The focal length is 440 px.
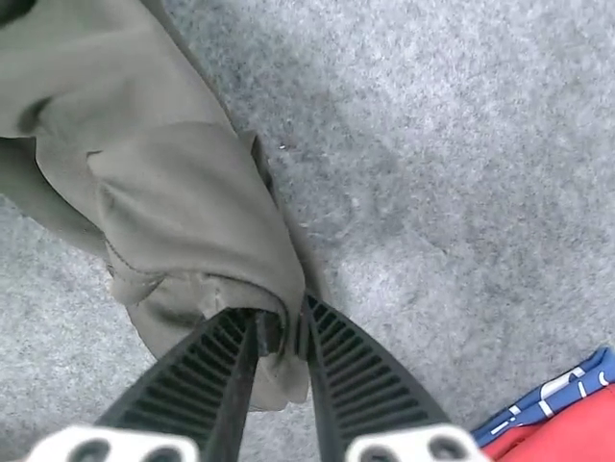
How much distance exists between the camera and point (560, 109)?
23.8 cm

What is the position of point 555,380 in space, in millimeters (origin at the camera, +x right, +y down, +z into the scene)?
(163, 98, 281)

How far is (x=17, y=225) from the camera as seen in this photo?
0.761 ft

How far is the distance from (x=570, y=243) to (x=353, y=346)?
21.5 cm

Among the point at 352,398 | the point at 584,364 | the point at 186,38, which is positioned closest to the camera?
the point at 352,398

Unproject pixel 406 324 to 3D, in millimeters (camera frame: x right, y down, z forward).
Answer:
(63, 59, 266)

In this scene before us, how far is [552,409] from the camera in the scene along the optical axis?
0.889ft

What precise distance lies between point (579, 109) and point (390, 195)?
113mm

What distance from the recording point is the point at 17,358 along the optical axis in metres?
0.252

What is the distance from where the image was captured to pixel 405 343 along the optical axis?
27.0 cm

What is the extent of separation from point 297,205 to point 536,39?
152 millimetres

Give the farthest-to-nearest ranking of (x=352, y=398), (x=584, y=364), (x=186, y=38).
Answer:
1. (x=584, y=364)
2. (x=186, y=38)
3. (x=352, y=398)

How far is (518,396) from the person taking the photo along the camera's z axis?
0.942 feet

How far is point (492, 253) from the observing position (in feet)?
0.847

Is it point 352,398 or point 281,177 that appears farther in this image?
point 281,177

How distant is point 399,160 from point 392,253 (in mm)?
54

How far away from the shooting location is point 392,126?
233 millimetres

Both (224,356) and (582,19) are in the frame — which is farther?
(582,19)

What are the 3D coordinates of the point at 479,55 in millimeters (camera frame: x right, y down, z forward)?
(91, -89, 227)

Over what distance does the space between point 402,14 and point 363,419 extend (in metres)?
0.200

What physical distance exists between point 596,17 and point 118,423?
279 mm

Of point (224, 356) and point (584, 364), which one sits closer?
point (224, 356)

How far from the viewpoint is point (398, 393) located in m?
0.090
